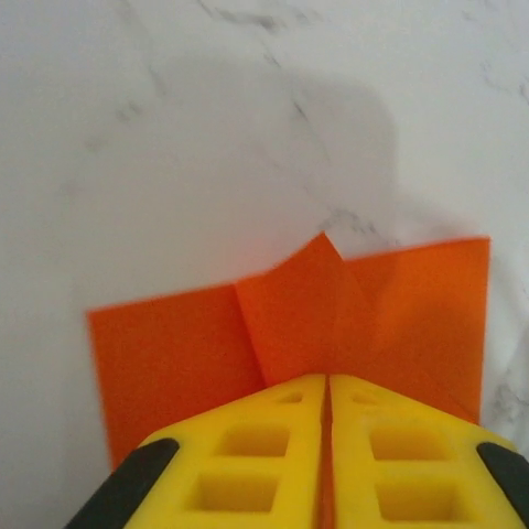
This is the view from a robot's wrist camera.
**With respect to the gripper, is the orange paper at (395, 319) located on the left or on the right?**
right

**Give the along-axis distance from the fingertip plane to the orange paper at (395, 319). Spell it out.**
sixteen millimetres

